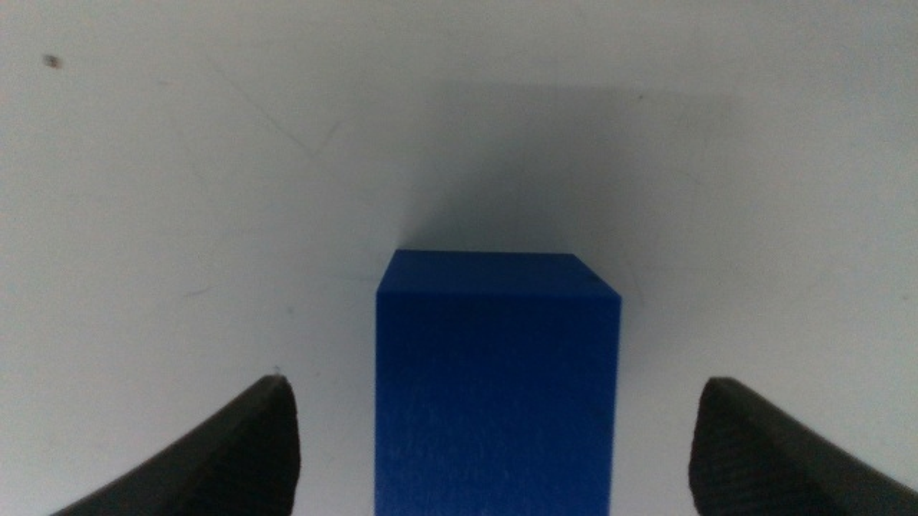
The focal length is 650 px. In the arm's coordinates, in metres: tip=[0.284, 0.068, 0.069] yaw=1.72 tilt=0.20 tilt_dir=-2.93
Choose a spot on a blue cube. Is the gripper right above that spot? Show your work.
Blue cube: pixel (498, 320)
Where the gripper would land: (490, 381)
Gap right in the image ≈ 0.001 m
Gap up in the image ≈ 0.014 m
Image right, in the arm's axes = (cos(yaw), sin(yaw)) = (cos(1.72), sin(1.72)) = (-0.149, 0.989)
Image up, in the arm's axes = (-sin(yaw), cos(yaw)) = (-0.989, -0.149)
Move = gap right × image right + gap up × image up = 0.001 × (-0.149, 0.989) + 0.014 × (-0.989, -0.149) = (-0.014, -0.001) m
Goal = tip + move = (0.284, 0.068) + (-0.014, -0.001) = (0.270, 0.067) m
Distance to move = √((-0.014)² + (-0.001)²) = 0.014 m
Lined up (within 0.02 m)? 0.014 < 0.02, so yes
